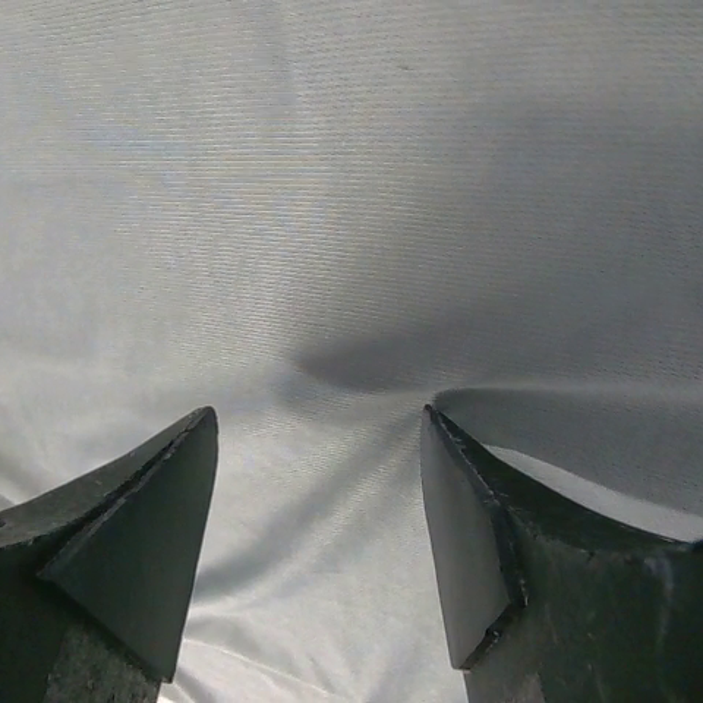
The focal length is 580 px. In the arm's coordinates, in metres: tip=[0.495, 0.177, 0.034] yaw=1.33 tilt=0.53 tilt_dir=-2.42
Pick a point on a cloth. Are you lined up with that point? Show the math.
Cloth: pixel (325, 191)
Going straight down, the gripper lands at: (343, 387)
Offset right in the picture ≈ -0.003 m
Offset up in the picture ≈ 0.056 m
Picture right, in the arm's axes = (cos(yaw), sin(yaw)) = (cos(1.33), sin(1.33)) = (0.238, 0.971)
Picture up, in the arm's axes = (-sin(yaw), cos(yaw)) = (-0.971, 0.238)
Move = offset right * picture right + offset up * picture up = -0.003 * (0.238, 0.971) + 0.056 * (-0.971, 0.238) = (-0.055, 0.010) m
Goal = tip + move = (0.495, 0.177) + (-0.055, 0.010) = (0.440, 0.187) m
Length of the move = sqrt((-0.055)^2 + 0.010^2) = 0.056 m
Lined up (within 0.02 m)? 0.056 >= 0.02, so no
